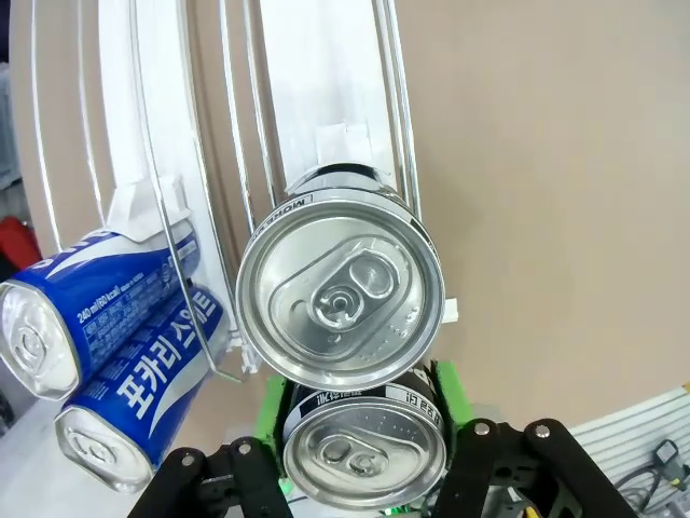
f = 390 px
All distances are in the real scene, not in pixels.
### If I drew a straight line from point (135, 370) to point (426, 436), how long would it be?
About 12.8 cm apart.

### Quick one: how much further out is point (135, 370) than point (426, 436)?
Around 4.4 cm, I think.

### Say the depth of point (444, 226).
Estimated at 24.1 cm.

### Give the depth of point (138, 149) relative to the camera.
Point (138, 149) sits about 21.7 cm away.

### How far back from the lens is point (410, 37)?
Approximately 20.1 cm.

### What depth would a depth sensor at the camera report for point (405, 275)?
Estimated at 9.5 cm.

### What's the length of the vector from point (405, 275) to point (410, 37)?
It comes to 18.0 cm.

### From where this photo was taken, how far away is point (202, 262)?
It's roughly 24.2 cm from the lens.

